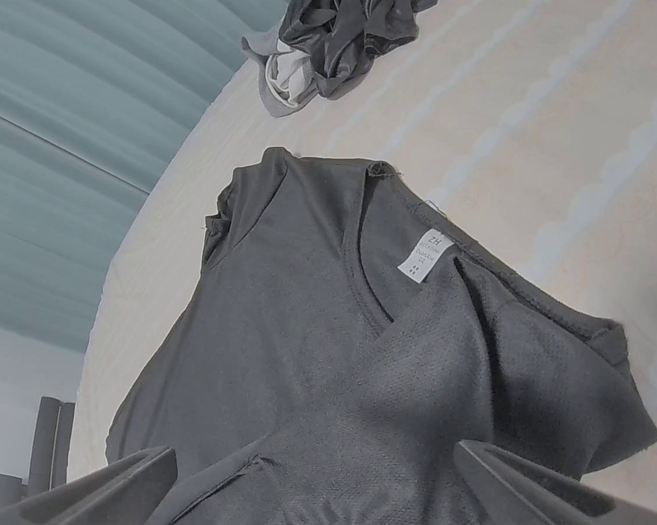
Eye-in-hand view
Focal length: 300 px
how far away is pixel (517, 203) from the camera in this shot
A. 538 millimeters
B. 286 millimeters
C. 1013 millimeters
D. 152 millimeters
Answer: D. 152 millimeters
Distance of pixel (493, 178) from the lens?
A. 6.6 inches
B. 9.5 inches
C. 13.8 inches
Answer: A. 6.6 inches
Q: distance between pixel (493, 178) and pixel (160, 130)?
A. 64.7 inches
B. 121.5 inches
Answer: A. 64.7 inches
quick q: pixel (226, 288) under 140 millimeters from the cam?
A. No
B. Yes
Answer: A. No
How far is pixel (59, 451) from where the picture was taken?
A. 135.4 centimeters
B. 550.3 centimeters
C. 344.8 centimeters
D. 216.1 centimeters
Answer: A. 135.4 centimeters
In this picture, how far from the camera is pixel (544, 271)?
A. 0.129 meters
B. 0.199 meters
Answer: A. 0.129 meters
